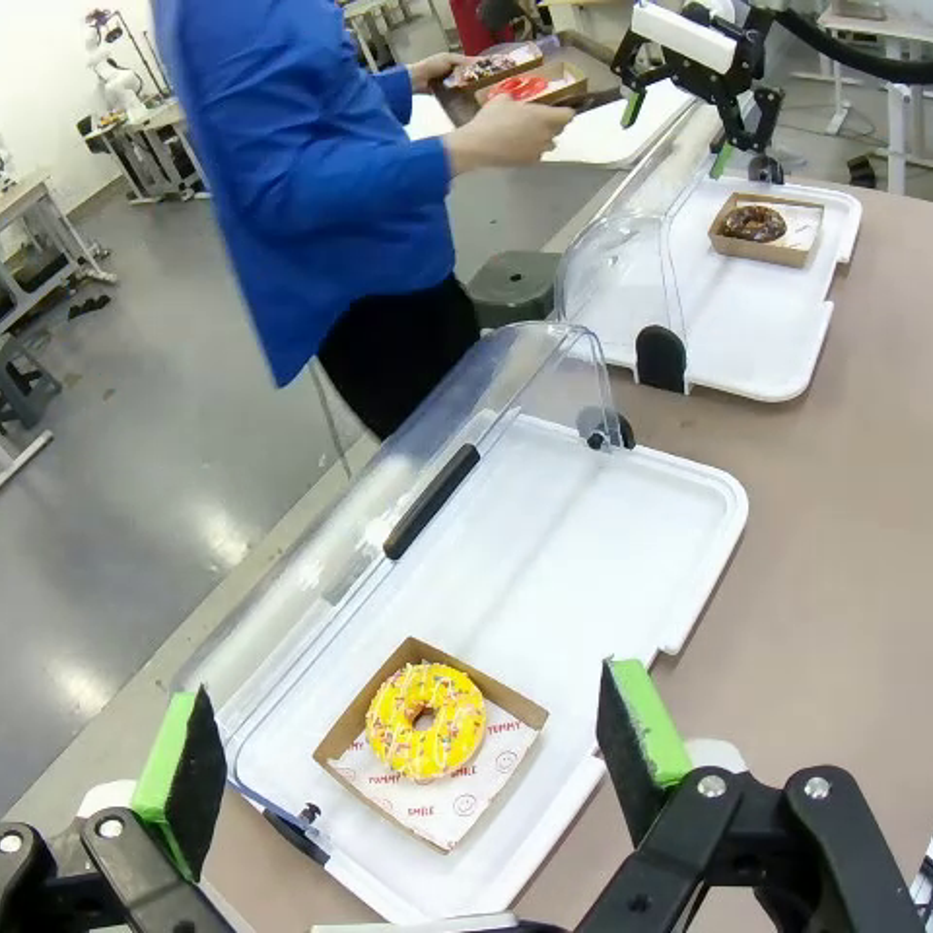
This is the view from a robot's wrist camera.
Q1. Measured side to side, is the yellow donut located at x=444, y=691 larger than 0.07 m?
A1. yes

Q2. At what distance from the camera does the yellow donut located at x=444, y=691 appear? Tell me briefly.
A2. It's roughly 0.523 m from the lens.

